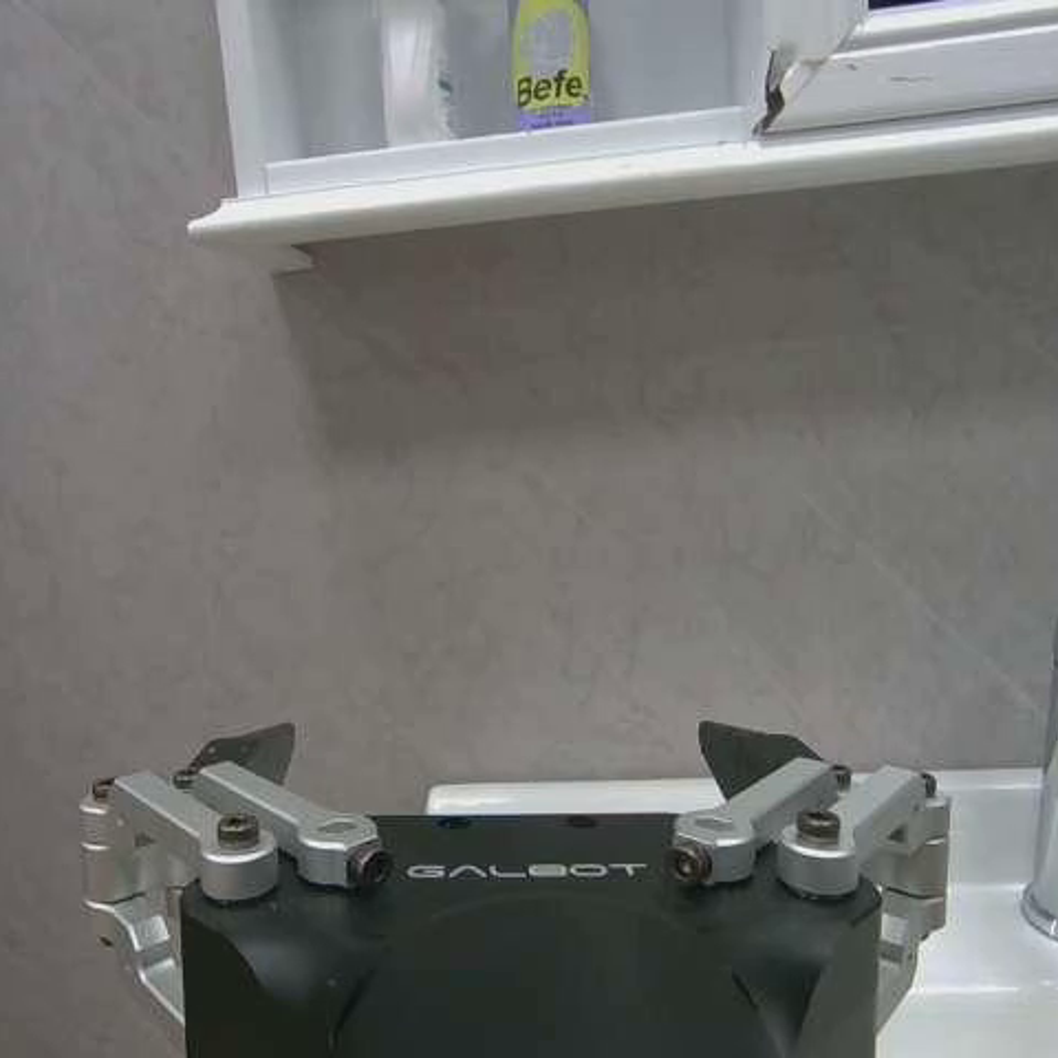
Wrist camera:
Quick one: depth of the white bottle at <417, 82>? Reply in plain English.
The z-distance from the camera to the white bottle at <417, 82> is 47.5 centimetres.
